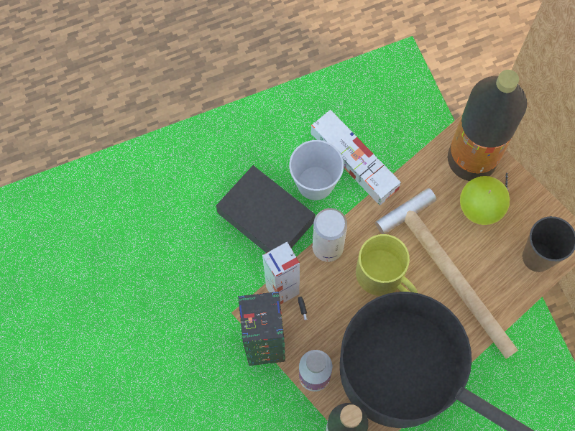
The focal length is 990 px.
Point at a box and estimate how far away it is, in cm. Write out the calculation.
Pixel: (356, 158)
Endpoints: (319, 119), (391, 195)
Size in pixels = √((391 - 319)² + (195 - 119)²) = 105 px
Actual size ≈ 18.3 cm
Depth = focal length × actual size / size in pixels = 990 × 18.3 / 105 = 172.5 cm
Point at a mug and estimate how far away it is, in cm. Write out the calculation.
Pixel: (383, 266)
Endpoints: (382, 234), (387, 293)
Size in pixels = √((387 - 382)² + (293 - 234)²) = 59 px
Actual size ≈ 9.9 cm
Depth = focal length × actual size / size in pixels = 990 × 9.9 / 59 = 166.1 cm
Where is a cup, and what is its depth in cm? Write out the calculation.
Pixel: (316, 168)
Endpoints: (304, 142), (330, 193)
Size in pixels = √((330 - 304)² + (193 - 142)²) = 57 px
Actual size ≈ 9.6 cm
Depth = focal length × actual size / size in pixels = 990 × 9.6 / 57 = 166.7 cm
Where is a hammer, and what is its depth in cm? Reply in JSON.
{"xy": [445, 265], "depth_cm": 165.4}
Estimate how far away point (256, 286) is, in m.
1.673
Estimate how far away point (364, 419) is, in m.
1.447
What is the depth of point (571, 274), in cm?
231.7
